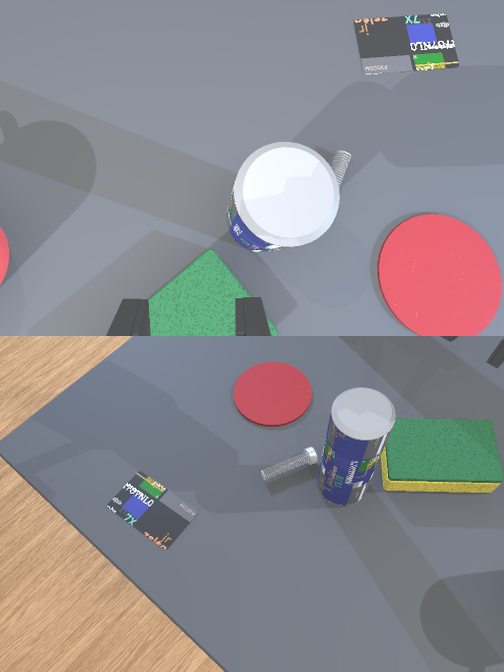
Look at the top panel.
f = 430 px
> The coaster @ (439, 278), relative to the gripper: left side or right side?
Right
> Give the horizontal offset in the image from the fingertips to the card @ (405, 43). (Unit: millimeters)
Right: 176 millimeters
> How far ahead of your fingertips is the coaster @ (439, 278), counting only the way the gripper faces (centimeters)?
16.5 centimeters
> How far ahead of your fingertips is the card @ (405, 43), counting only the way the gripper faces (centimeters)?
26.9 centimeters
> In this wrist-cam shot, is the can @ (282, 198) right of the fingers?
Yes
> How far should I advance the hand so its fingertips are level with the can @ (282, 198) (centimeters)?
7.3 centimeters
